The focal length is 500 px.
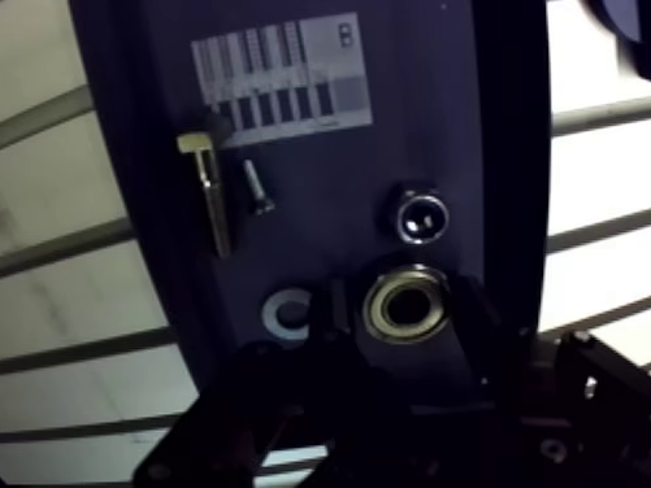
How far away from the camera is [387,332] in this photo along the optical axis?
18.1 cm

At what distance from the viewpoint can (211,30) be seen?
136 mm

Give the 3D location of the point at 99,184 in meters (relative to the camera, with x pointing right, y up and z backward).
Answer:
(-0.080, 0.021, -0.163)

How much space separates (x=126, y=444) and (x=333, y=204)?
0.560 feet

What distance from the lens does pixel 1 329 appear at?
0.190 m

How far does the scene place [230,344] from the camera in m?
0.189

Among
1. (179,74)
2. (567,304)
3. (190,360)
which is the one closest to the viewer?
(179,74)

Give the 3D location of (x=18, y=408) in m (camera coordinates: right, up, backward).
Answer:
(-0.161, -0.086, -0.216)

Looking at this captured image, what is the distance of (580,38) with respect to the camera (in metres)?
0.147

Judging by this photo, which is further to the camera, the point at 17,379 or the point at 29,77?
the point at 17,379

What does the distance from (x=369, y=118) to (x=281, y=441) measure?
0.423ft

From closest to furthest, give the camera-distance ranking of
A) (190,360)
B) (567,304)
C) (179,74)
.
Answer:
(179,74) → (190,360) → (567,304)

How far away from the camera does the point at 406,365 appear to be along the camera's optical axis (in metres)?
0.201

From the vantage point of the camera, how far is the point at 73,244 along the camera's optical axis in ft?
0.590

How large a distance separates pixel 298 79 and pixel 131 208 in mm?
62

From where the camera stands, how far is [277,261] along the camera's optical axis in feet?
0.573

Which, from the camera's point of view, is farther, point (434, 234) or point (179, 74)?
point (434, 234)

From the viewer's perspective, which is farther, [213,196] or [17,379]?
[17,379]

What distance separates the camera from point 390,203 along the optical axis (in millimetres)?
165

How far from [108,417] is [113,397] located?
16mm

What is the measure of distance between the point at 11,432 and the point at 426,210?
25.4 cm

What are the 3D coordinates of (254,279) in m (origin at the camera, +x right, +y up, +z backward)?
(-0.026, -0.013, -0.178)

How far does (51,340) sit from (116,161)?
0.114 m
